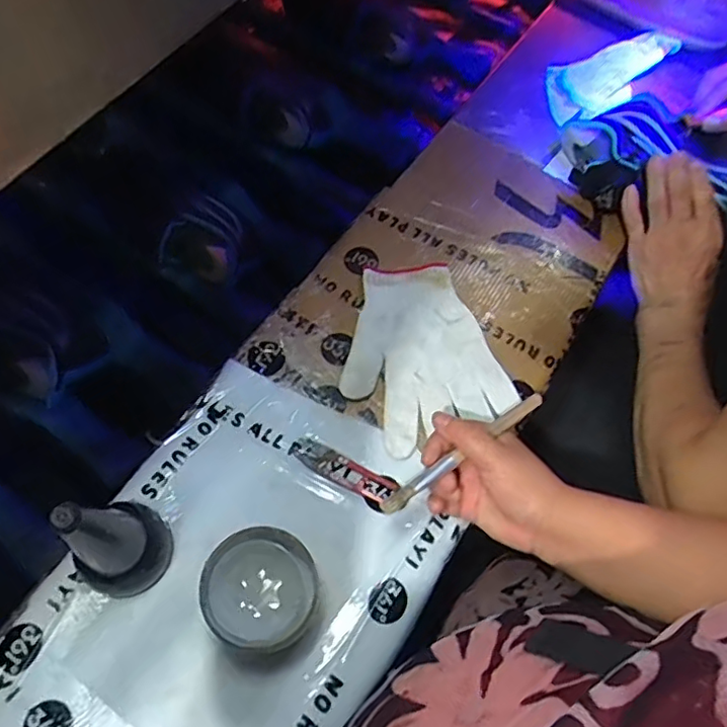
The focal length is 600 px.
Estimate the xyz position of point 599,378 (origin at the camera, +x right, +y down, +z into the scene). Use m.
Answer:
(0.265, 0.017, 0.674)

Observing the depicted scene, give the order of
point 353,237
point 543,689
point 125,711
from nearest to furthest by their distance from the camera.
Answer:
point 543,689 < point 125,711 < point 353,237

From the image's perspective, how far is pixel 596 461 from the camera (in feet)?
2.170

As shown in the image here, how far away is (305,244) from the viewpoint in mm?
704

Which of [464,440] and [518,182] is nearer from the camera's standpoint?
[464,440]

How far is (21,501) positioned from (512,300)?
0.498m

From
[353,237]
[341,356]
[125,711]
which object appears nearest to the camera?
[125,711]

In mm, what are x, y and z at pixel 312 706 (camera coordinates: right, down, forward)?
(-37, 245, 422)

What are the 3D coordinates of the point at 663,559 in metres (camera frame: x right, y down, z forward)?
(0.196, 0.128, 0.390)

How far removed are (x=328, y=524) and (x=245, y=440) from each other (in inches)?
3.98

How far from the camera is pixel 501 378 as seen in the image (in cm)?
55.4

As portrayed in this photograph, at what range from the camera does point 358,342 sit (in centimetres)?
55.7

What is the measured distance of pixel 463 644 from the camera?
0.370m

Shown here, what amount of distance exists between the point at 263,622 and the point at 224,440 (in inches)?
6.07

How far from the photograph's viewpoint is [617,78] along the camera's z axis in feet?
2.484

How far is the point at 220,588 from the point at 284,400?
17.0 centimetres

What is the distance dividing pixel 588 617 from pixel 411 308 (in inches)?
12.15

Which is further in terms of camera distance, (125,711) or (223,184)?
(223,184)

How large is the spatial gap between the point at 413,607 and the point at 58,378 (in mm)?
372

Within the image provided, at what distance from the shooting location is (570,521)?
0.425m

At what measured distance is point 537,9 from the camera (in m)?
0.905

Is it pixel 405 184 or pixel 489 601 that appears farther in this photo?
pixel 405 184

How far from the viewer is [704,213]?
582 mm
